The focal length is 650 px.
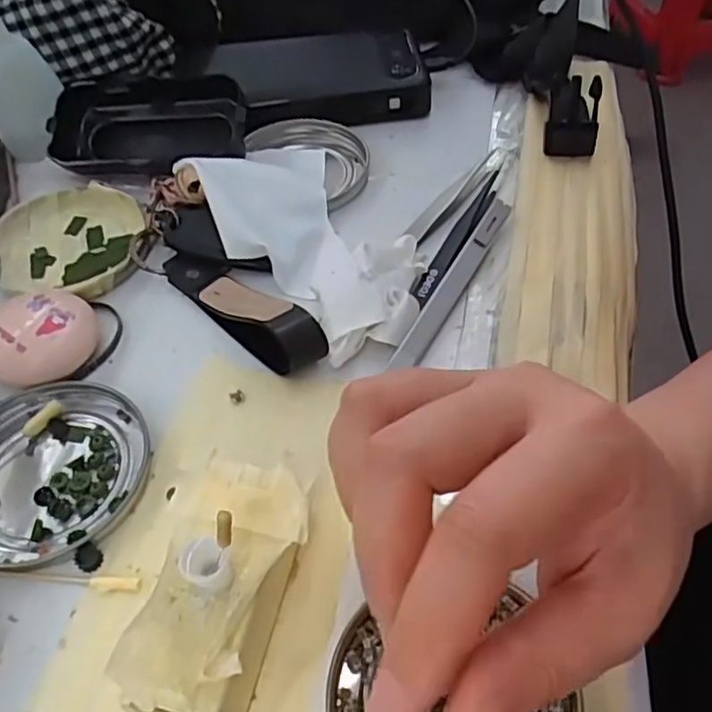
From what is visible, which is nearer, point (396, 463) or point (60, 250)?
point (396, 463)

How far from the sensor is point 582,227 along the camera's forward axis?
0.34 meters

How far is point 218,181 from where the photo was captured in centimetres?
34.2

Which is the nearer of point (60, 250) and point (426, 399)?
point (426, 399)

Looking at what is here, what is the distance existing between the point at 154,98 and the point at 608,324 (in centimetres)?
28.3

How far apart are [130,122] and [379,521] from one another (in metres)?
0.34

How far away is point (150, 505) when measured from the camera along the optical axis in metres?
0.26

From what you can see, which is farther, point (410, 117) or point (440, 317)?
point (410, 117)

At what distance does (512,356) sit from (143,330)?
0.17 m

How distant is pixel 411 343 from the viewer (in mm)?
294

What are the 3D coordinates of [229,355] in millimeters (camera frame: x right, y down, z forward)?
(-57, 0, 303)

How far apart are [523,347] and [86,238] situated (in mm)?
239

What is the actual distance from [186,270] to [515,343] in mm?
167

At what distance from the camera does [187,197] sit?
337 mm

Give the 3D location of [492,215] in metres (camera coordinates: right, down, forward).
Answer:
(0.073, -0.075, 0.336)

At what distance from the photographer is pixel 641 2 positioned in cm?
187.3

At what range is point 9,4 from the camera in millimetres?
376

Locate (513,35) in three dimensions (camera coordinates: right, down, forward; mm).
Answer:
(110, -222, 437)

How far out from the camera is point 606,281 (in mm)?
310

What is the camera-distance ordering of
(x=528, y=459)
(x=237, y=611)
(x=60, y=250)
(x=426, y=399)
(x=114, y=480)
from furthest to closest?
(x=60, y=250)
(x=114, y=480)
(x=237, y=611)
(x=426, y=399)
(x=528, y=459)

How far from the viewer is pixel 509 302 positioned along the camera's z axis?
12.14 inches

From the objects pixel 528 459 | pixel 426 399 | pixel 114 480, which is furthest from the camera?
pixel 114 480

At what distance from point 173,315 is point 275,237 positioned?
0.206 ft
